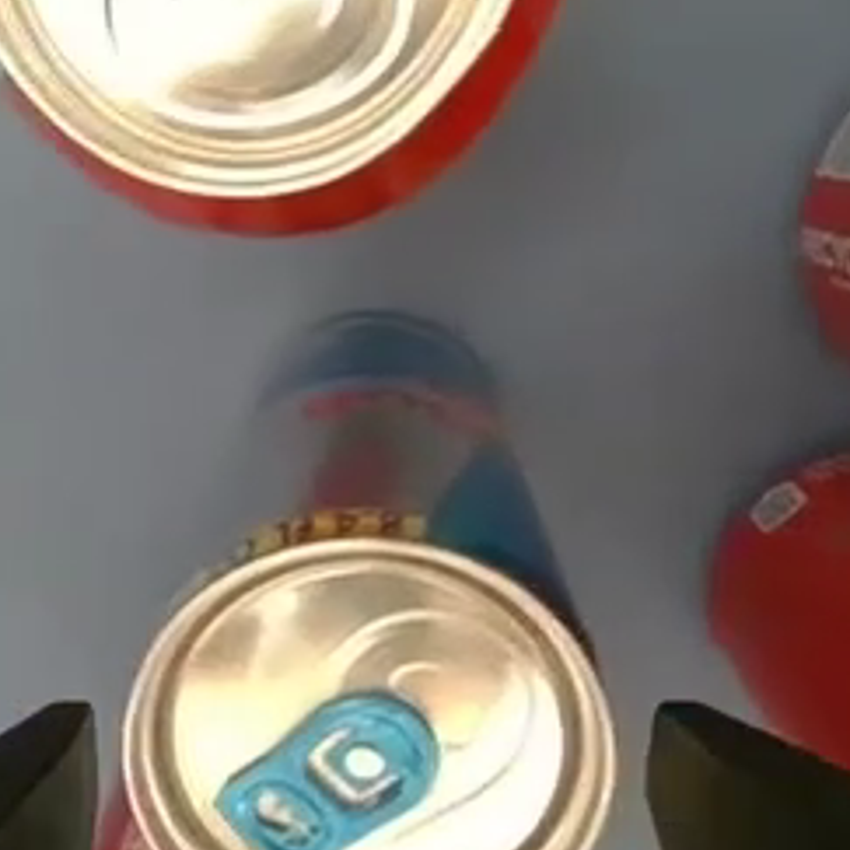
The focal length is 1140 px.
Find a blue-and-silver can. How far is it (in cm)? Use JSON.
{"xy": [372, 743], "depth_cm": 12.0}
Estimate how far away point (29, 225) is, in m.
0.233
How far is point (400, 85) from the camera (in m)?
0.106
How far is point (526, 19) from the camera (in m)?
0.106
